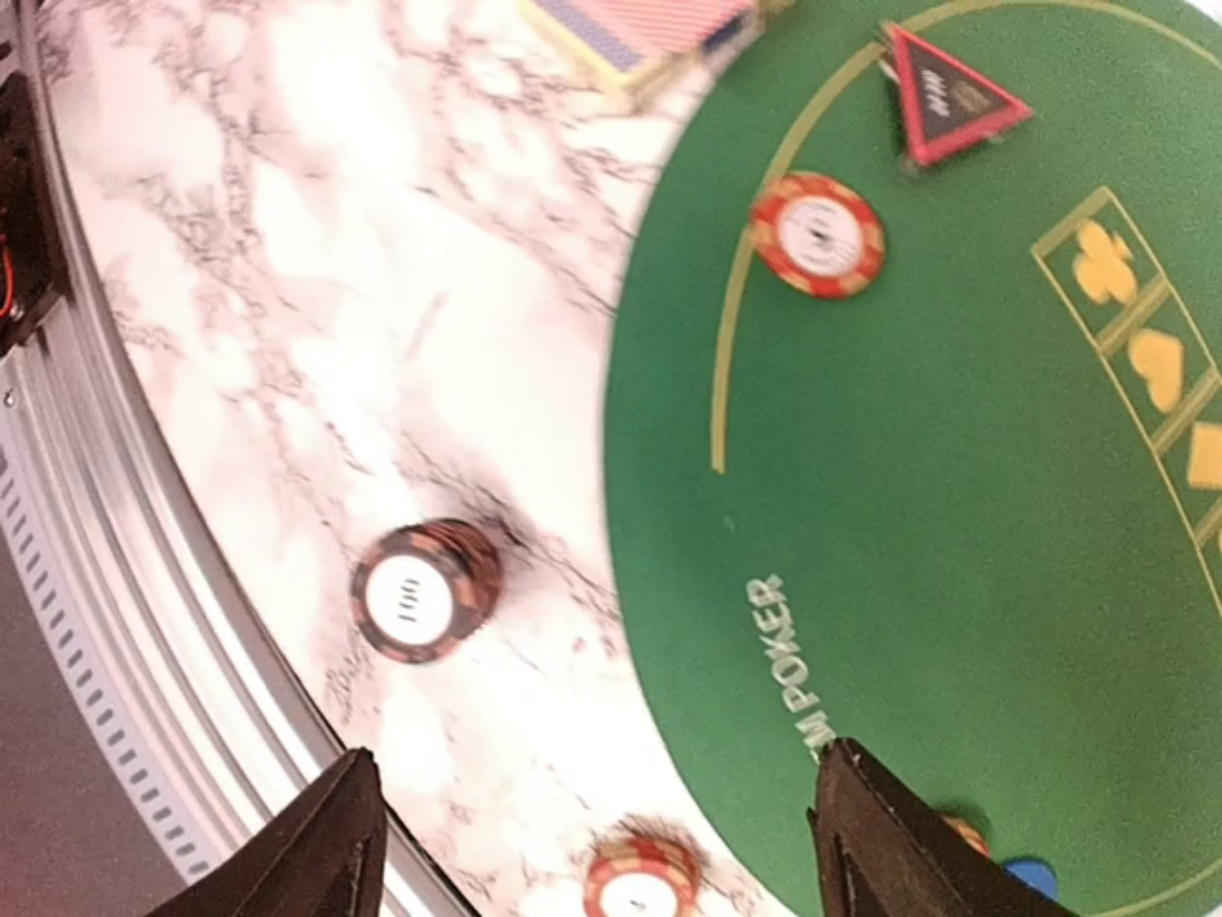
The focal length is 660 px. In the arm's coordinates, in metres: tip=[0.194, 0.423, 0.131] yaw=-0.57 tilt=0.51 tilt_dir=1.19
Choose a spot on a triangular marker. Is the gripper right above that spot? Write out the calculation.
Triangular marker: pixel (951, 106)
Going straight down, the gripper lands at: (636, 629)
Offset right in the picture: about 0.121 m
Offset up in the picture: about 0.181 m
Picture right, in the arm's axes = (cos(yaw), sin(yaw)) = (cos(-0.57), sin(-0.57)) = (0.842, -0.540)
Picture up, in the arm's axes = (-sin(yaw), cos(yaw)) = (0.540, 0.842)
Move = offset right * picture right + offset up * picture up = 0.121 * (0.842, -0.540) + 0.181 * (0.540, 0.842) = (0.200, 0.087) m
Goal = tip + move = (0.194, 0.423) + (0.200, 0.087) = (0.394, 0.510) m
Distance to move = sqrt(0.200^2 + 0.087^2) = 0.218 m
Lined up (within 0.02 m)? 0.218 >= 0.02, so no
